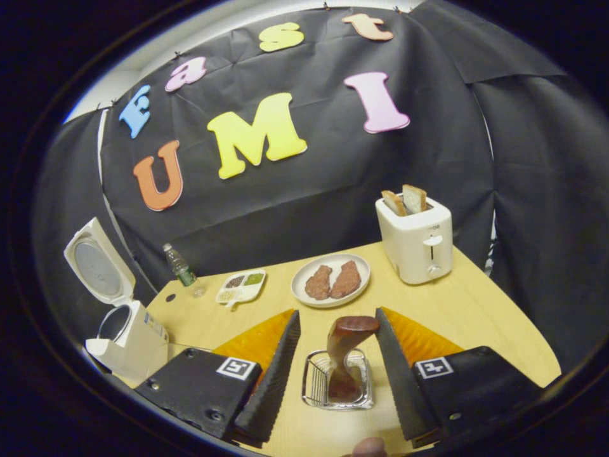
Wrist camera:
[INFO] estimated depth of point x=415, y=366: 0.055 m.
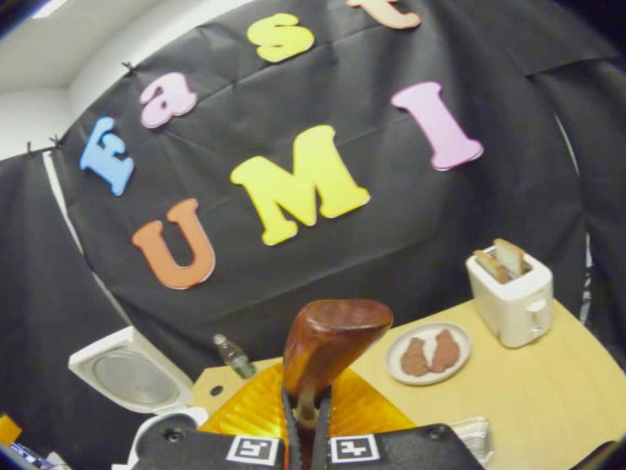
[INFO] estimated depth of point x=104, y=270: 0.773 m.
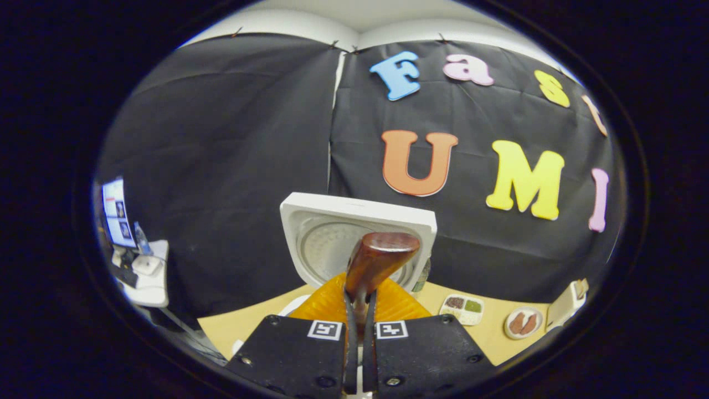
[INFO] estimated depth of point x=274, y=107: 0.698 m.
